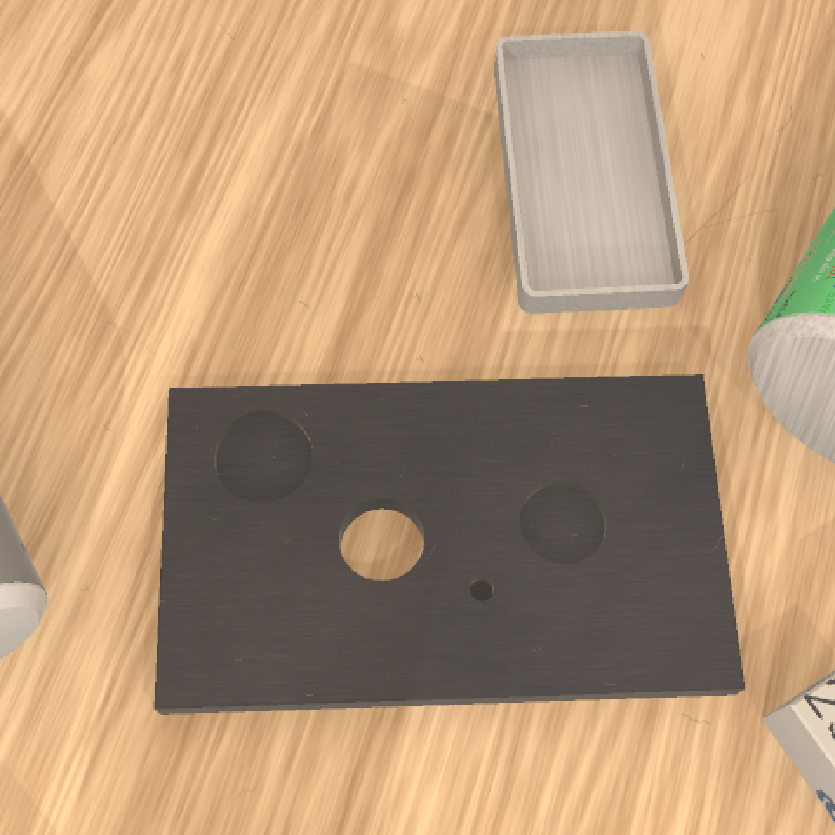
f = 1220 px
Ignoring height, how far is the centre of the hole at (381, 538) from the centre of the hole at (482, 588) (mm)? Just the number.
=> 32
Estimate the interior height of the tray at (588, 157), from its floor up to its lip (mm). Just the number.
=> 10
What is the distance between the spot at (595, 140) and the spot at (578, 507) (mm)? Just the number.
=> 132
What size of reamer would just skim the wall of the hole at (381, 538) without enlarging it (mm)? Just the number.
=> 24
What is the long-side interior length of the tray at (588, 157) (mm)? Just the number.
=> 95
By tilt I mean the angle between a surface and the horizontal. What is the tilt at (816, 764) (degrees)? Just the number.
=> 90
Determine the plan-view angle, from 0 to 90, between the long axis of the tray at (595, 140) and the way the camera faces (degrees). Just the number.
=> 5
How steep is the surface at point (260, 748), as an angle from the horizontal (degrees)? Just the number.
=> 0
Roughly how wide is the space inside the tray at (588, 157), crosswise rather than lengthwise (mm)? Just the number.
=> 48
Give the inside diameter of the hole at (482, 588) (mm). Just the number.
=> 7
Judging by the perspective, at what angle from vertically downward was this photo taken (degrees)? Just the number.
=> 22
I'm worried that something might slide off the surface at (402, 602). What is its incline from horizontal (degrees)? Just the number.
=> 0
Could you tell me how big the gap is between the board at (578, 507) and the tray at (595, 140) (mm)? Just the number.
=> 27
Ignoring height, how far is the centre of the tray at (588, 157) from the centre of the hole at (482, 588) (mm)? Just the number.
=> 148
